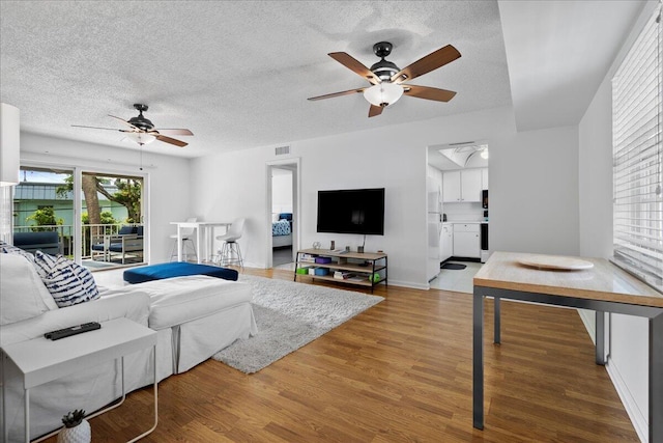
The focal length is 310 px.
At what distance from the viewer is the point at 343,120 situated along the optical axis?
14.8 ft

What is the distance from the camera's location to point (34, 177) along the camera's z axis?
210 inches

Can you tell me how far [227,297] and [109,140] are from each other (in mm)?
4909

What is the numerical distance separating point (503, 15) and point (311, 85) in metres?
2.02

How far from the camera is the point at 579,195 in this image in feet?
11.6

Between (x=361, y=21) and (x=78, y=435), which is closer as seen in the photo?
(x=78, y=435)

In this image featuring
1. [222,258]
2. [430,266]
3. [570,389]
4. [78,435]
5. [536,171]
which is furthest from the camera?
[222,258]

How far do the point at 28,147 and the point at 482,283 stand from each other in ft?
22.6

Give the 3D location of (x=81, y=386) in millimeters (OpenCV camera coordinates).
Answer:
(-1317, 867, 1625)

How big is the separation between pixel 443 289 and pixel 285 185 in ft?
22.7

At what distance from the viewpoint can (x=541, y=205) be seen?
3.81m

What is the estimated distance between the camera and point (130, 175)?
6.58 m

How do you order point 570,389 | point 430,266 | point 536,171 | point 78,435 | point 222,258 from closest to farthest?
point 78,435, point 570,389, point 536,171, point 430,266, point 222,258

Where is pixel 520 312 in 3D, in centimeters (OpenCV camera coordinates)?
(208, 100, 339)

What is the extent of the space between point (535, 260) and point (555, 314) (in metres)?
1.90

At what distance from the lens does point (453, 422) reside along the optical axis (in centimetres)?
161

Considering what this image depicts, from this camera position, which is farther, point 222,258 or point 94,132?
point 222,258

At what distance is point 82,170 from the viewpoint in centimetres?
584

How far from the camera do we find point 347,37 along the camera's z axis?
2373 mm

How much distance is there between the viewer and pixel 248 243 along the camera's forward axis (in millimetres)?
6516

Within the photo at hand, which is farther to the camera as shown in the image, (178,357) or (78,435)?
(178,357)

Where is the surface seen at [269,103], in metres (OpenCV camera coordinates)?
(-0.76, -1.45, 3.79)

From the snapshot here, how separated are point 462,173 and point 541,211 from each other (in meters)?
3.61
